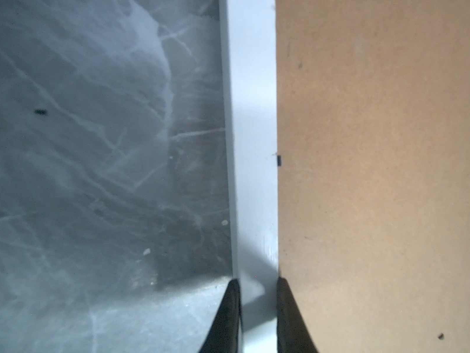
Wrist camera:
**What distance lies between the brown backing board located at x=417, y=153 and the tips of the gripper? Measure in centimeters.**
around 10.3 centimeters

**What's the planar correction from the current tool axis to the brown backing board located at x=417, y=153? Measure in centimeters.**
right 8.2 centimeters; up 5.3 centimeters

